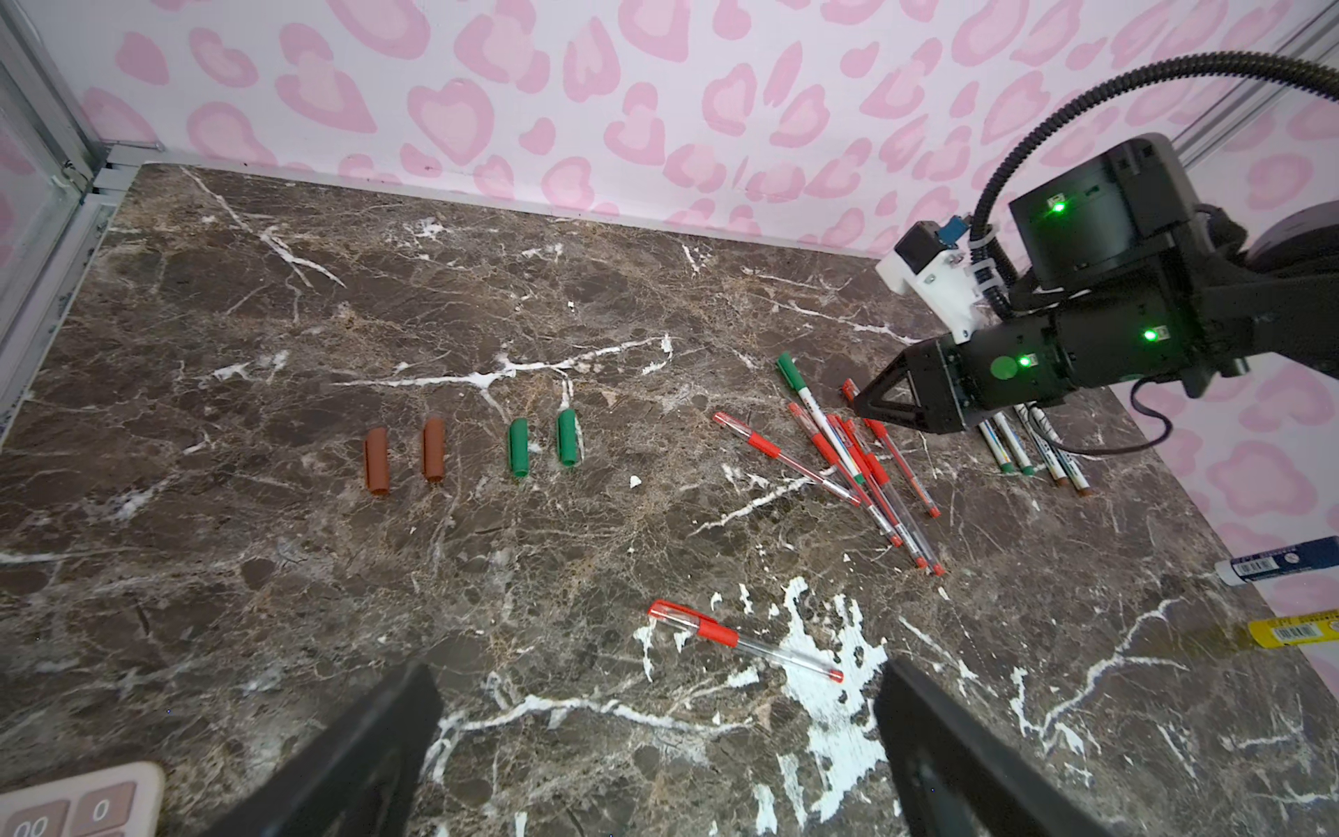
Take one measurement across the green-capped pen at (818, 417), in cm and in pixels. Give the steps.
Real size ≈ 13.9 cm
Endpoints: (781, 356), (860, 485)
Apparent size = √((860 - 781)² + (485 - 356)²) = 151 px
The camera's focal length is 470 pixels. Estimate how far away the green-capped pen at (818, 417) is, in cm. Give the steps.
Distance from the camera = focal length × real size / apparent size = 470 × 13.9 / 151 = 43.3 cm
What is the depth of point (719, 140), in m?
0.51
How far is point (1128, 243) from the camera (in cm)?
23.3
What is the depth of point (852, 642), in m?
0.36
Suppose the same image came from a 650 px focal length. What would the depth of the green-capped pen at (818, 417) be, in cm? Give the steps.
Distance from the camera = focal length × real size / apparent size = 650 × 13.9 / 151 = 59.8 cm
